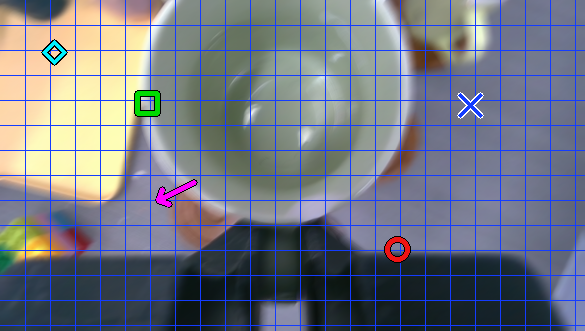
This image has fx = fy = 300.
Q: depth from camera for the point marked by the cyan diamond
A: 0.40 m.
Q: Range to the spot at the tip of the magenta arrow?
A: 0.38 m.
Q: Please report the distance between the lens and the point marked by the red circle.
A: 0.36 m.
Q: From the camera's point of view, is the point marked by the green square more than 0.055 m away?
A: Yes.
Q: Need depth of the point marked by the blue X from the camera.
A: 0.35 m.
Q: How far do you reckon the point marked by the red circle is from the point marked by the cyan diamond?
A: 0.51 m.
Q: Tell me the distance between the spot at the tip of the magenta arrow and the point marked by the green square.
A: 0.32 m.
